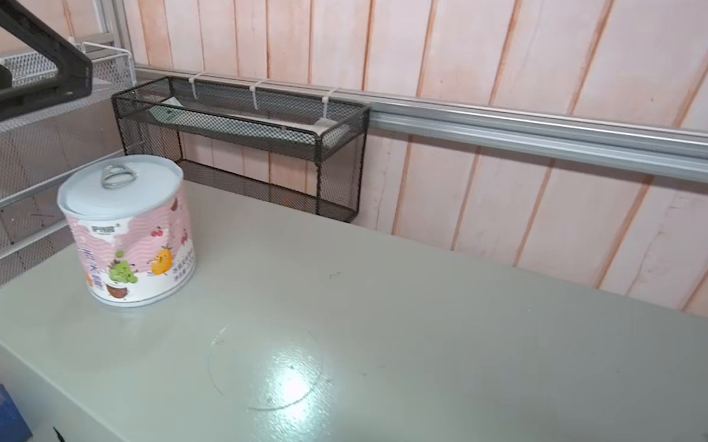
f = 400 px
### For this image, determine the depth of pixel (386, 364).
20.8 centimeters

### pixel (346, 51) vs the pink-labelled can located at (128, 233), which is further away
pixel (346, 51)

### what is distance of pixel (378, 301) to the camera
24.6 centimeters

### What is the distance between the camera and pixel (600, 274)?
50.3 centimeters

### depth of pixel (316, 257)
27.5 centimeters

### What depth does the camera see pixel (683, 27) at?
40.8 centimeters

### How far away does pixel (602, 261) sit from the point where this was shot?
49.7 centimeters

